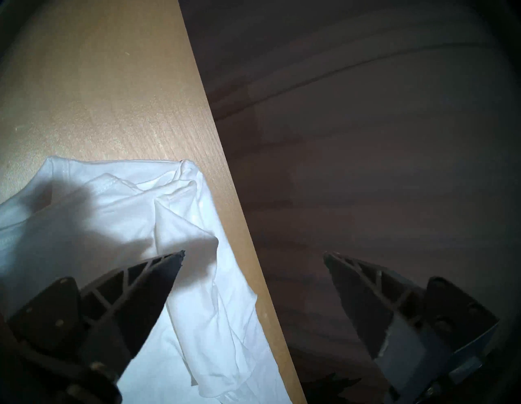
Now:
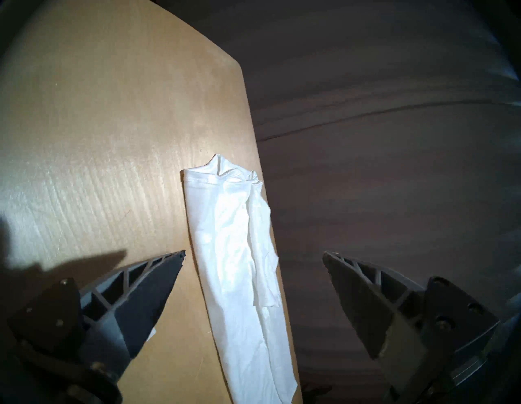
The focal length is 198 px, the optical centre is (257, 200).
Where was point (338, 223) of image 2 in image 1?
[377, 204]
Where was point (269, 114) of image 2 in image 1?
[279, 57]
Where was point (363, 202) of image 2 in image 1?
[415, 177]
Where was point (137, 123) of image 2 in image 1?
out of view
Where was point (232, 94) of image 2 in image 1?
[123, 29]
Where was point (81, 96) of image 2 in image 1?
out of view
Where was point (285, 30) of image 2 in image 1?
out of view
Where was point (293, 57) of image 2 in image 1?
out of view
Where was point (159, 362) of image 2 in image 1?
out of view
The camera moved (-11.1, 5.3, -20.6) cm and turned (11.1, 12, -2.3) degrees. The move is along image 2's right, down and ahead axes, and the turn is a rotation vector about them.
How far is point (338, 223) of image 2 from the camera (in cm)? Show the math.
In image 1: (377, 204)
Lens distortion: too large to triangulate
Estimated depth ≈ 89.7 cm
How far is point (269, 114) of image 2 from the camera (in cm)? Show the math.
In image 1: (279, 57)
Lens distortion: too large to triangulate
Estimated depth ≈ 93.3 cm
